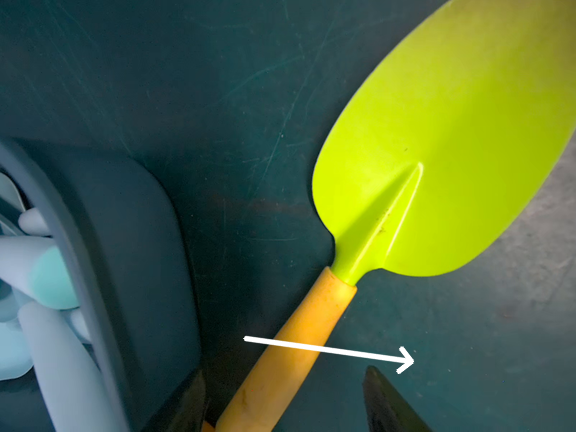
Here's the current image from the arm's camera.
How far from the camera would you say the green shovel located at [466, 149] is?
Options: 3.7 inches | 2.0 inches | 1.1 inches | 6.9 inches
3.7 inches
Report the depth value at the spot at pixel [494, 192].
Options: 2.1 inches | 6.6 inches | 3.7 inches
3.7 inches
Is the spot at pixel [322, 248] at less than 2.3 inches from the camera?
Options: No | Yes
No
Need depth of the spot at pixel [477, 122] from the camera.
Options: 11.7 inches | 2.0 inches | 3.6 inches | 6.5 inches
3.6 inches
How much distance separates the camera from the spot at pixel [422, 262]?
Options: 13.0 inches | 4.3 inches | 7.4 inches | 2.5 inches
4.3 inches
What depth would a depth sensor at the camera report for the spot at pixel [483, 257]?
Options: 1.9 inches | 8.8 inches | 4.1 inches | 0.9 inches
4.1 inches
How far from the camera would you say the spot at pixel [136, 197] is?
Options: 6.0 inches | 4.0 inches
4.0 inches
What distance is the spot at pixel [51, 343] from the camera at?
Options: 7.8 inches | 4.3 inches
4.3 inches
